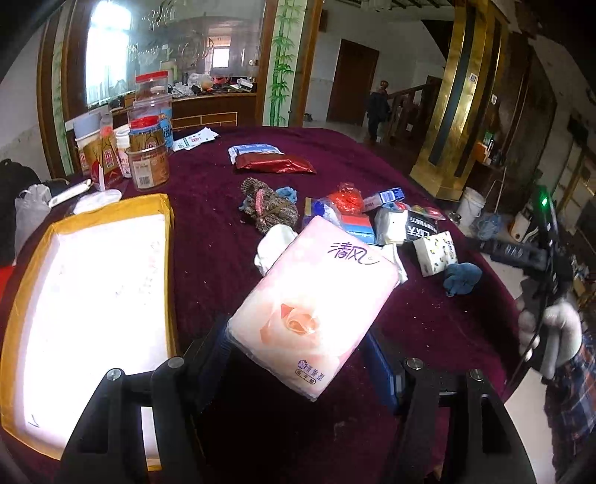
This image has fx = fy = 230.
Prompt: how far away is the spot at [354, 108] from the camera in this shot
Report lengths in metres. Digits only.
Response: 4.097

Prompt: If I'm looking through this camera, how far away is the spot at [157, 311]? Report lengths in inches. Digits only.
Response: 7.6

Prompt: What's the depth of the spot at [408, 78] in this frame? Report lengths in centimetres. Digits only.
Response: 347.1

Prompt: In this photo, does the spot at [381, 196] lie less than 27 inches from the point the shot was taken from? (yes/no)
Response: yes

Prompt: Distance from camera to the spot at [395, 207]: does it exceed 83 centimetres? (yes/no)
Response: no

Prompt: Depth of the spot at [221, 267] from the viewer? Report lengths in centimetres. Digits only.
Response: 25.2

